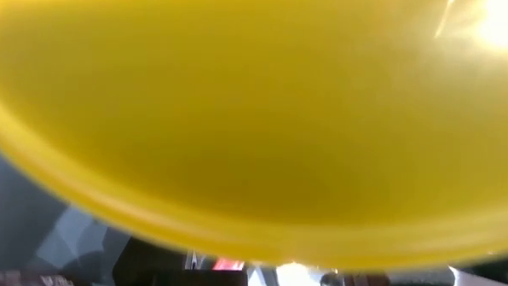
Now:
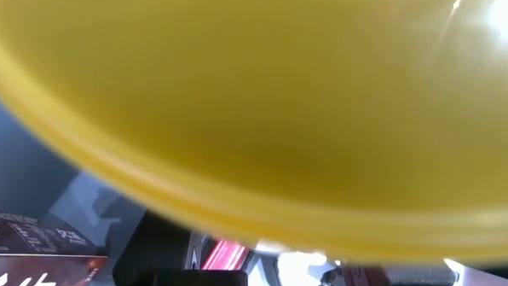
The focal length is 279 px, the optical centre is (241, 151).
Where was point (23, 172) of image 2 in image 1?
[3, 216]
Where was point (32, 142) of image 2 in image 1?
[10, 182]
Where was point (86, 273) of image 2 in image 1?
out of view
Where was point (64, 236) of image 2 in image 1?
[51, 285]
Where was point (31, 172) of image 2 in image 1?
[12, 215]
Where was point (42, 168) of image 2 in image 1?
[23, 209]
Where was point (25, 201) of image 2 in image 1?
[8, 246]
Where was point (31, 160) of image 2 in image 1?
[11, 201]
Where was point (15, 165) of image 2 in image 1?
out of view
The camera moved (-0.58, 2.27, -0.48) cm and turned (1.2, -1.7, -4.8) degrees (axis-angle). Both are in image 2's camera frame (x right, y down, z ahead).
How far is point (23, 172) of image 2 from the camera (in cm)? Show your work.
In image 1: (3, 216)
Lens distortion: small
Corrected for the turn = (3, 216) rotated by (-1.2, 1.7, 4.8) degrees = (11, 201)
Disparity in y = 201 - 172 = 29 px
Pixels from centre = 201 - 151 = 50 px
Depth = (focal length × move down - pixels from centre × move ahead) / disparity = (279 × 2.27 - 50 × (-0.48)) / 29 = (633.33 - (-24)) / 29 = 657.33 / 29 = 22.7 cm
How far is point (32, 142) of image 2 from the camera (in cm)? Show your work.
In image 1: (10, 182)
Lens distortion: small
Corrected for the turn = (10, 182) rotated by (-1.2, 1.7, 4.8) degrees = (21, 168)
Disparity in y = 168 - 142 = 26 px
Pixels from centre = 168 - 151 = 17 px
Depth = (focal length × move down - pixels from centre × move ahead) / disparity = (279 × 2.27 - 17 × (-0.48)) / 26 = (633.33 - (-8.16)) / 26 = 641.49 / 26 = 24.7 cm
